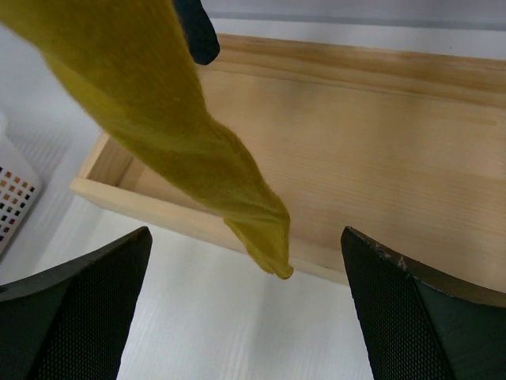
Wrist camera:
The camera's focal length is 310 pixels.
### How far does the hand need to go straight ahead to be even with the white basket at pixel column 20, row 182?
In the pointing direction, the distance still to close between the jaws and the white basket is 5.8 inches.

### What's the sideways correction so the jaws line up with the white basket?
The lateral shift required before the jaws line up with the white basket is 10.1 inches to the left.

